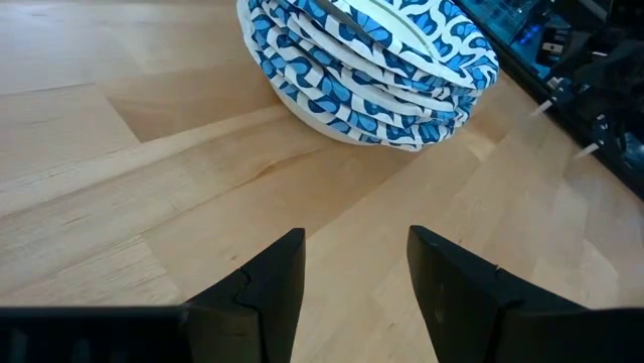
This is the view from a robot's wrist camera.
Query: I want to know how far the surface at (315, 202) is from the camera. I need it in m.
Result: 0.205 m
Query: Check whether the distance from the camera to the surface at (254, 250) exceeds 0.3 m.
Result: No
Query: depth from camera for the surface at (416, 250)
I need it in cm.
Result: 9.2 cm
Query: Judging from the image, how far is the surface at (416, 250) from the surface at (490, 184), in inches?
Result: 11.0 in
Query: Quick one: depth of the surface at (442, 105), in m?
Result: 0.189 m
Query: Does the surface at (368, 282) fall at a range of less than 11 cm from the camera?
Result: No
